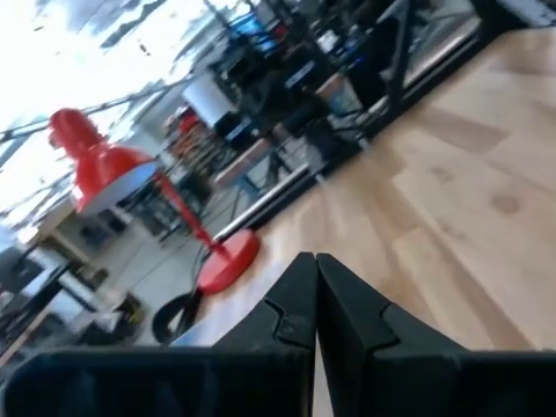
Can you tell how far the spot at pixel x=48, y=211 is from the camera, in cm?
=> 500.6cm.
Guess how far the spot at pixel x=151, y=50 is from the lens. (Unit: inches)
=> 189.2in.
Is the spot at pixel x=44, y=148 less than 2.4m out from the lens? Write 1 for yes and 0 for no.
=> 0
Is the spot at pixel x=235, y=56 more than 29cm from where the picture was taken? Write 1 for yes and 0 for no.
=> 1
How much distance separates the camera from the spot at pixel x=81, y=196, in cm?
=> 47.8cm.
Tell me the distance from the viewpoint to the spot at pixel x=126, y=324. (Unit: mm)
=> 4462mm.
